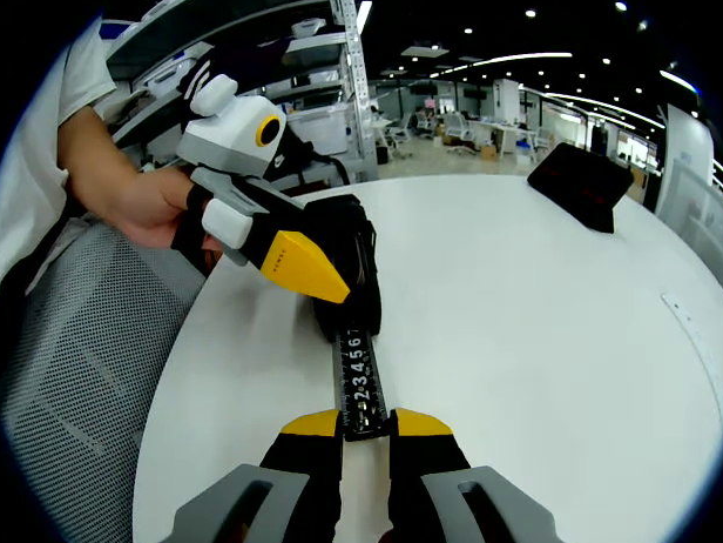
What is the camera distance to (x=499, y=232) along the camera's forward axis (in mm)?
274

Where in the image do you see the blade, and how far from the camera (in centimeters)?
(356, 381), 12.6 centimeters

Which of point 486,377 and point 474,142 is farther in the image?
point 474,142

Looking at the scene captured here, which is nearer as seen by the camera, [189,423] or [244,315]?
[189,423]

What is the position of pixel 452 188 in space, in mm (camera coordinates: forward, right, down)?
(416, 165, -153)

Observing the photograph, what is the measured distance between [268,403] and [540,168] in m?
0.608

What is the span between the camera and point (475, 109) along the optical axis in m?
4.519

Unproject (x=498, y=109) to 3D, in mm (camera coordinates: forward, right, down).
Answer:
(3985, 2930, -3597)

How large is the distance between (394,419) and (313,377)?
7.6 cm

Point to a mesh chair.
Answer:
(94, 341)

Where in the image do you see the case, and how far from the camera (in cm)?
(343, 262), 16.2 cm

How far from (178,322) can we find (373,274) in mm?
240

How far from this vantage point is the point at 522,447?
89 millimetres

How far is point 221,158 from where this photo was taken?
140 mm

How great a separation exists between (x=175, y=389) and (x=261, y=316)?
106 mm

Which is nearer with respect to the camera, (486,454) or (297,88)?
(486,454)

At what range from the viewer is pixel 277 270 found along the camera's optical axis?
13.8cm

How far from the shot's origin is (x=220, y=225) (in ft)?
0.411

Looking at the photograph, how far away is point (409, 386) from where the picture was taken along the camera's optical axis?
139 mm

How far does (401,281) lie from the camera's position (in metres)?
0.225
